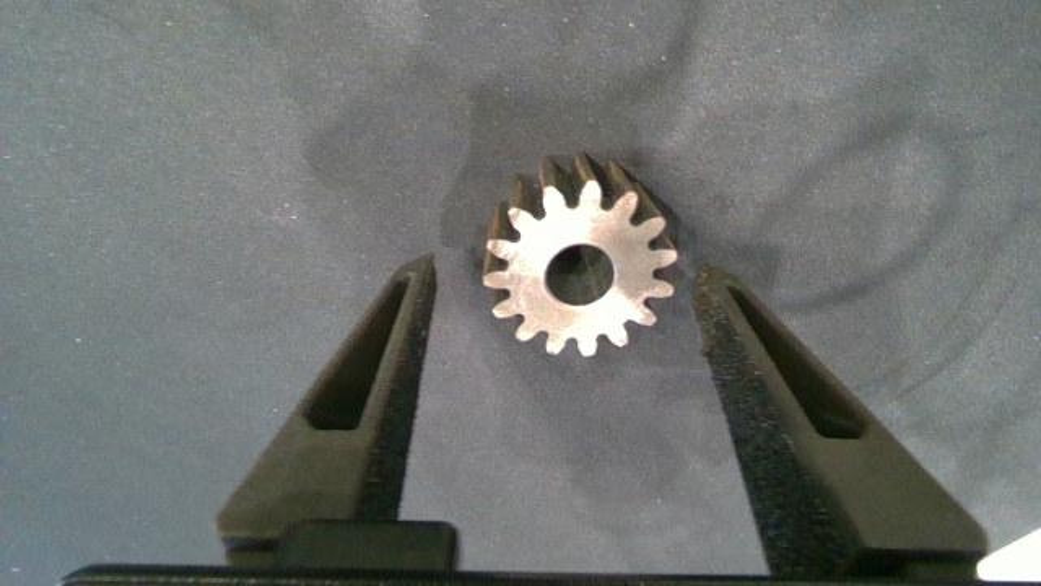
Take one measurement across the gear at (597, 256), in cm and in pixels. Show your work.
Actual size: about 4.0 cm
Endpoints: (486, 246), (669, 264)
Apparent size = sqrt((669 - 486)^2 + (264 - 246)^2) = 184 px
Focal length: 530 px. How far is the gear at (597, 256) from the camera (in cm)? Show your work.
Distance from the camera = focal length * actual size / apparent size = 530 * 4.0 / 184 = 11.5 cm
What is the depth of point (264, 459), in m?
0.072
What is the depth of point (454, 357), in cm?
15.8
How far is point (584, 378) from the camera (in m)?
0.163
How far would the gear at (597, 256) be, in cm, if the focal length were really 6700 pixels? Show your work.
Distance from the camera = focal length * actual size / apparent size = 6700 * 4.0 / 184 = 145.7 cm
